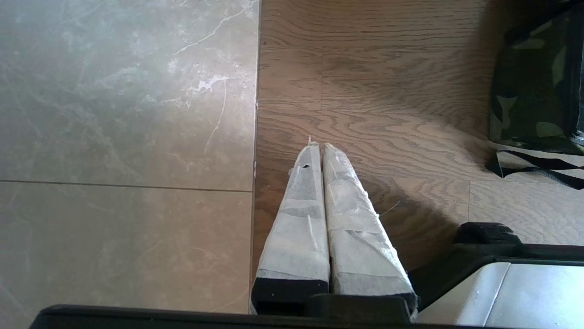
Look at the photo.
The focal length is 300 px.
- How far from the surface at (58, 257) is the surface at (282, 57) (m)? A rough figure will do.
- 0.63 m
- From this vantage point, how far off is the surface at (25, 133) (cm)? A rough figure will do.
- 61 cm
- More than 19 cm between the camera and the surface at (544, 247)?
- Yes
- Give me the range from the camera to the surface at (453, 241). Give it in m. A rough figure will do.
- 0.60 m
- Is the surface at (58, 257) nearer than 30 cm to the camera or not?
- No
